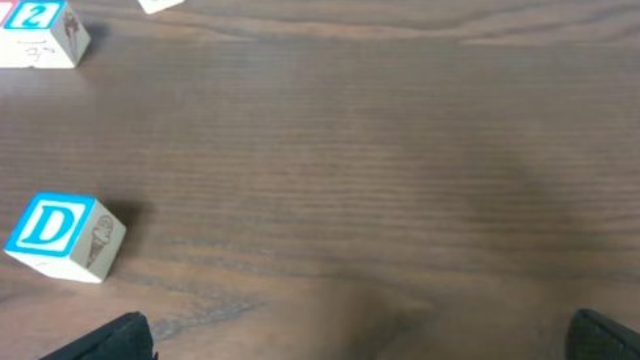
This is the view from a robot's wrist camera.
Input: Which of the two, the spot at pixel (226, 159) or the spot at pixel (111, 233), is further from the camera?
1) the spot at pixel (226, 159)
2) the spot at pixel (111, 233)
Output: 1
Input: Can you tell me which is farther away, the spot at pixel (338, 143) or the spot at pixel (581, 250)?
1) the spot at pixel (338, 143)
2) the spot at pixel (581, 250)
Output: 1
Input: Any idea how far the spot at pixel (111, 233) is from the spot at pixel (338, 143)?
1) 21.5 cm
2) 12.4 cm
Output: 2
Input: What distance is the spot at pixel (326, 7) from the camera at?
1) 20.0 cm
2) 31.4 cm
Output: 2
Input: Is the spot at pixel (63, 330) more distant from the camera than 8.6 cm?
1) No
2) Yes
Output: 2
Input: Is the camera more than 30 cm away from the spot at pixel (193, 229)?
1) Yes
2) No
Output: 2
Input: Judging from the image, how far is the spot at pixel (226, 159) from the spot at pixel (193, 229)?
1) 8.4 cm
2) 16.1 cm
3) 4.4 cm
Output: 3
Input: The spot at pixel (581, 250) and the spot at pixel (326, 7): distance?
1) 101.1 cm
2) 48.5 cm
3) 23.3 cm
4) 11.2 cm
Output: 3
